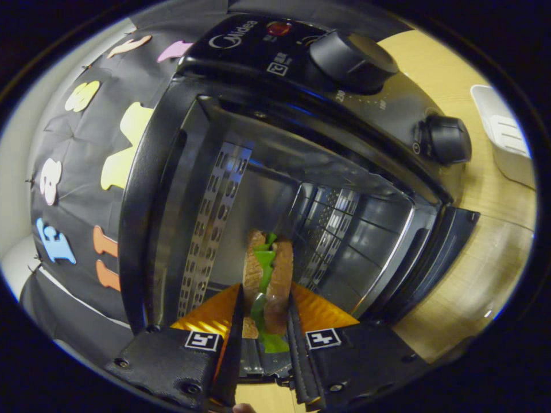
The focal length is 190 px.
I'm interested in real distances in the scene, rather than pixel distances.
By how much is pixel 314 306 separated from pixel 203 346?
71 millimetres

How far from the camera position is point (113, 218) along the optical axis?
44.1cm

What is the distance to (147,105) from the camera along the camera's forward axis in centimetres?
42.2

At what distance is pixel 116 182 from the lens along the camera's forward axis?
440 millimetres

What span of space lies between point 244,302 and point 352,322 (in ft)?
0.243

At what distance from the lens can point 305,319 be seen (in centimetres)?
8.2

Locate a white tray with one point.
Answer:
(503, 137)

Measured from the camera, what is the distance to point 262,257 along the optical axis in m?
0.124

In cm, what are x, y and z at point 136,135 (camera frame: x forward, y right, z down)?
(43.3, -44.8, -27.1)

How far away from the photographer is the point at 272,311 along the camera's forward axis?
104 mm

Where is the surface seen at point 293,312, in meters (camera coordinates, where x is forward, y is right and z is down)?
(0.091, 0.012, 0.070)

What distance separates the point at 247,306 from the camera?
0.110m

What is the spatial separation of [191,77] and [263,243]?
0.124 m

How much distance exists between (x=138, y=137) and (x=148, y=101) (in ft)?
0.514

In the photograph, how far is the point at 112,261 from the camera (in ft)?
1.402

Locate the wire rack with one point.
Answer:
(327,241)
